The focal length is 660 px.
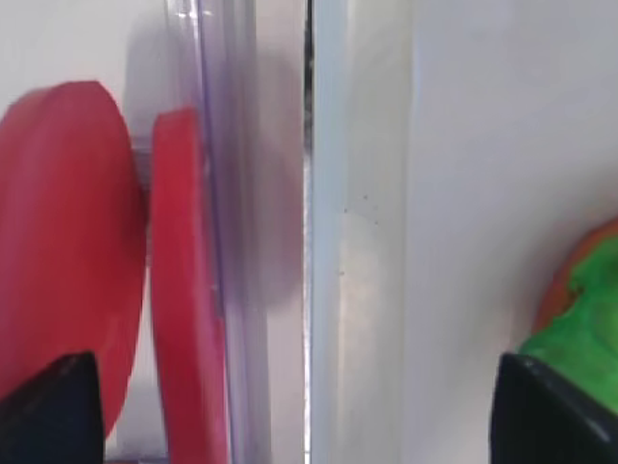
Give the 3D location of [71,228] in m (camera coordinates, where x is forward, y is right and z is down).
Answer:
(0.124, -0.045, -0.001)

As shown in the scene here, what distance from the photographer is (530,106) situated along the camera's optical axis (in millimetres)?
171

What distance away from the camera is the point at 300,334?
0.205 metres

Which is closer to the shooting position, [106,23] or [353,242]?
[106,23]

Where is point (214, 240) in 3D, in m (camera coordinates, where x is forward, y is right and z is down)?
(0.190, -0.027, 0.003)

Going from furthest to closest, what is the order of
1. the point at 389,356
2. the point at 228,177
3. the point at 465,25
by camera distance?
the point at 389,356
the point at 228,177
the point at 465,25

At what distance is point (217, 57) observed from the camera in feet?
0.556

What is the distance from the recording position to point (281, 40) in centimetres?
16.7

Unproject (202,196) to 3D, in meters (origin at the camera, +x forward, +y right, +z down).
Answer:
(0.120, -0.019, -0.007)

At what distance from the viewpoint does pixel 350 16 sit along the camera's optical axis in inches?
6.45

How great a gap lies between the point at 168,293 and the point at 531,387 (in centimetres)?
5.9

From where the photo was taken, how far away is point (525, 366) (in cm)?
11.0

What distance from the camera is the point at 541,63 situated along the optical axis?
0.166m

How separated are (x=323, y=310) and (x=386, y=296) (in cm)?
1.9

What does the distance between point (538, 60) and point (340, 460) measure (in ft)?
0.465

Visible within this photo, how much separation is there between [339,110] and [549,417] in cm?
10.0

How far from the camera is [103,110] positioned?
0.477 ft

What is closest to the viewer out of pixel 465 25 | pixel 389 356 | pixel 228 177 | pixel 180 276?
pixel 180 276

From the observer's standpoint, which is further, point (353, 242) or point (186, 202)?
point (353, 242)

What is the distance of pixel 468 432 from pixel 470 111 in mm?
107

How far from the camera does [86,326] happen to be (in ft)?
0.433

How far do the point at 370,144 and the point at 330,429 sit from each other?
0.325 ft

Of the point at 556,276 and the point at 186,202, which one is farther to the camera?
the point at 556,276
